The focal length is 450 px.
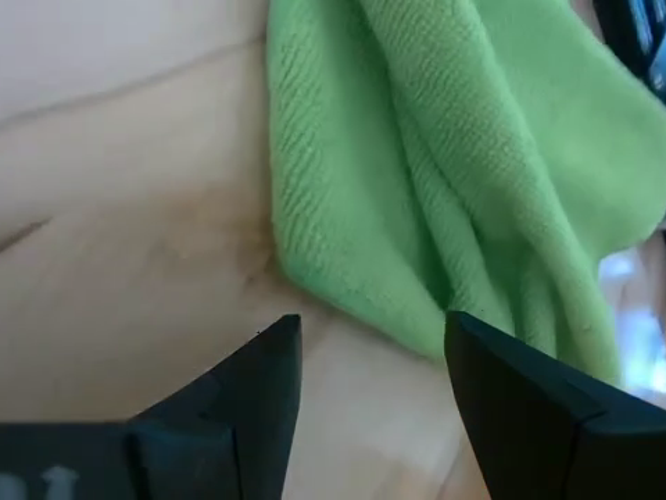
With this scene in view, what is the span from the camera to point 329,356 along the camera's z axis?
0.411 ft

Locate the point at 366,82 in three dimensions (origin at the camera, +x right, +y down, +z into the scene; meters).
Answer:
(0.010, -0.048, 0.131)

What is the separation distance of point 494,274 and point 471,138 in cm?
4.8

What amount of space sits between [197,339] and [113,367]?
0.060 feet

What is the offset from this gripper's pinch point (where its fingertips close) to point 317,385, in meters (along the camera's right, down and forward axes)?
(-0.014, 0.017, 0.012)

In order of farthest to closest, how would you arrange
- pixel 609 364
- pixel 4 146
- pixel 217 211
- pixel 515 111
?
1. pixel 609 364
2. pixel 515 111
3. pixel 217 211
4. pixel 4 146

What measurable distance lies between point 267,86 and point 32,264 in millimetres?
70

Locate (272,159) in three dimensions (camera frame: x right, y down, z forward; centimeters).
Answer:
(-1.5, -2.3, 11.3)

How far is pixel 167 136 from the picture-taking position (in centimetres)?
10.0

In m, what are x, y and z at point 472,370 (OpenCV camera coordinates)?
(0.028, 0.024, 0.089)

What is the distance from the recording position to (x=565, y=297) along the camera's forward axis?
14.6 cm

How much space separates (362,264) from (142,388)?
63mm

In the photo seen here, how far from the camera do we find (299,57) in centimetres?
11.5

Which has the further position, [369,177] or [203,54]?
[369,177]

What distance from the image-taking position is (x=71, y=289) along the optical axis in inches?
3.36

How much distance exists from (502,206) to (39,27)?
12.2 centimetres

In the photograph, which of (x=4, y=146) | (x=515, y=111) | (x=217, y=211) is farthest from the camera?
(x=515, y=111)

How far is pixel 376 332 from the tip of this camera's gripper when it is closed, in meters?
0.029

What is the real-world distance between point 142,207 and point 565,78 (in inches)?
6.58

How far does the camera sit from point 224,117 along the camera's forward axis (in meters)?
0.110

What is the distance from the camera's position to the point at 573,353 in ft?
0.507

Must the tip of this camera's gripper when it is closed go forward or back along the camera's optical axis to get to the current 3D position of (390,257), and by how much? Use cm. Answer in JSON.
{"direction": "forward", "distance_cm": 2.3}

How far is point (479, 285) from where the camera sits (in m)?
0.143

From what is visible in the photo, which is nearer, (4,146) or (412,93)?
(4,146)

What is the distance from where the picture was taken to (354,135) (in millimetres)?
126

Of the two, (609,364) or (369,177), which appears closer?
(369,177)

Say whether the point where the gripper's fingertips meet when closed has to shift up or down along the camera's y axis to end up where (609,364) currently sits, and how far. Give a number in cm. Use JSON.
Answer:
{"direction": "down", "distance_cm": 1.9}
